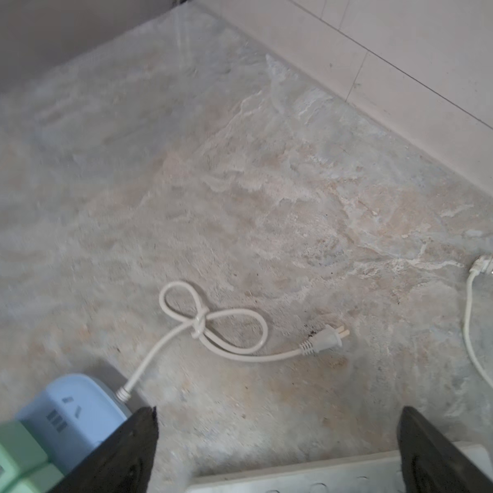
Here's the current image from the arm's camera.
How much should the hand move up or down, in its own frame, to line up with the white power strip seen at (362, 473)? It's 19.2 cm down in the gripper's frame.
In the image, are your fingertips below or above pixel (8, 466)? The fingertips appear above pixel (8, 466) in the image.
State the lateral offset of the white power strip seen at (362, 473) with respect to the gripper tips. From here, 8.3 cm to the right.
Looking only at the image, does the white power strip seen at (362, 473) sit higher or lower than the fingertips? In the image, the white power strip seen at (362, 473) appears lower than the fingertips.
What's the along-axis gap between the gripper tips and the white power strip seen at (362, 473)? 8.7 cm from the fingertips.
